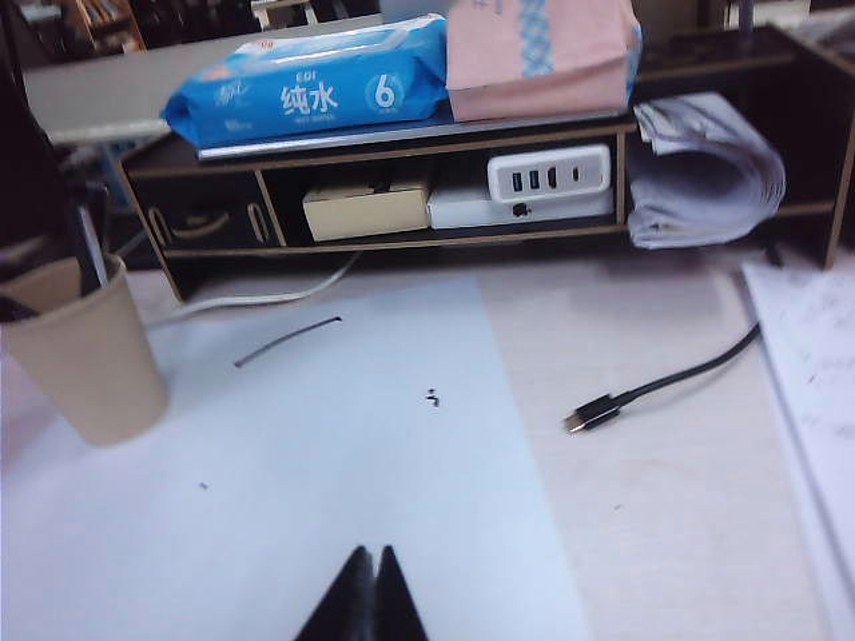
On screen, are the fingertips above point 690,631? Yes.
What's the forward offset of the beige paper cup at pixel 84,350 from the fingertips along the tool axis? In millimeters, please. Still 201 millimeters.
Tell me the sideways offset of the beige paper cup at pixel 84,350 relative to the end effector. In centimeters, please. 18.1 centimeters to the left.
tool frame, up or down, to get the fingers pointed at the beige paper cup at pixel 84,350 Shift down.
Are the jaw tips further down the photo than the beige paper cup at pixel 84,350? Yes.
